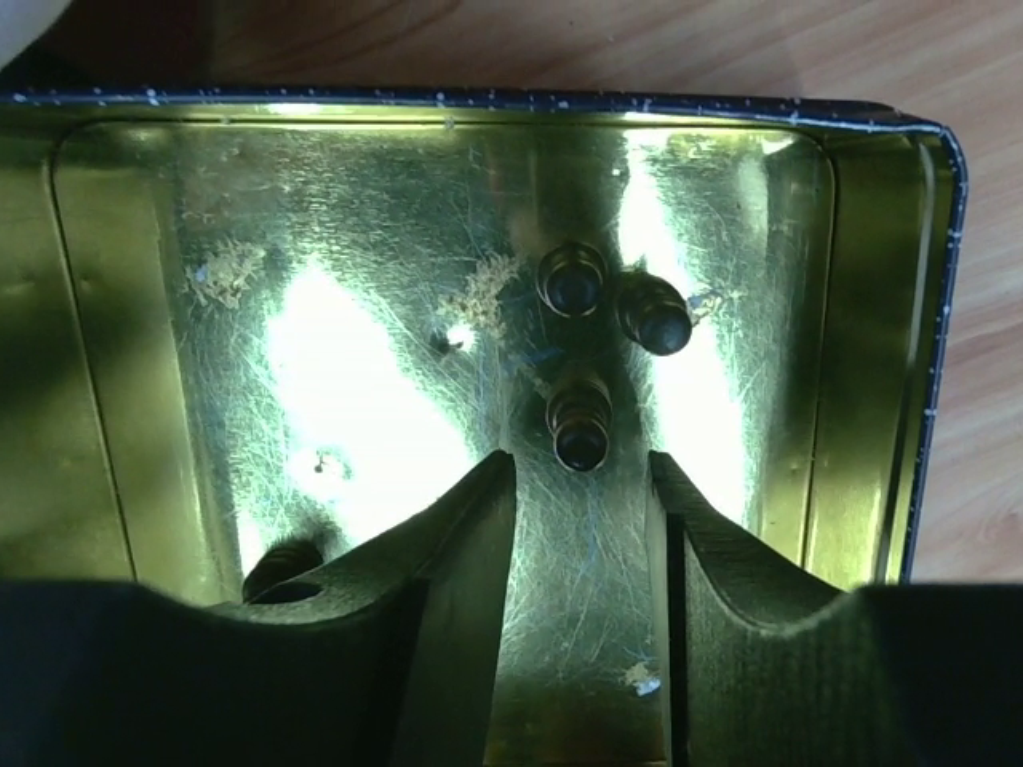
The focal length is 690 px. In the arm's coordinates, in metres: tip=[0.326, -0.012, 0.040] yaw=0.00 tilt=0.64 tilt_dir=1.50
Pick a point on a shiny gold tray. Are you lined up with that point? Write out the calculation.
Shiny gold tray: pixel (248, 336)
Where the gripper would land if lowered vertically: (580, 469)
Offset right in the picture ≈ -0.075 m
Offset up in the picture ≈ 0.027 m
Picture right, in the arm's axes = (cos(yaw), sin(yaw)) = (cos(0.00), sin(0.00)) = (1.000, 0.000)
Picture up, in the arm's axes = (-sin(yaw), cos(yaw)) = (0.000, 1.000)
Move = offset right × picture right + offset up × picture up = -0.075 × (1.000, 0.000) + 0.027 × (0.000, 1.000) = (-0.075, 0.027) m
New position = tip + move = (0.326, -0.012) + (-0.075, 0.027) = (0.251, 0.015) m
Distance to move = √((-0.075)² + 0.027²) = 0.080 m
Lined up (within 0.02 m)? 0.080 ≥ 0.02, so no
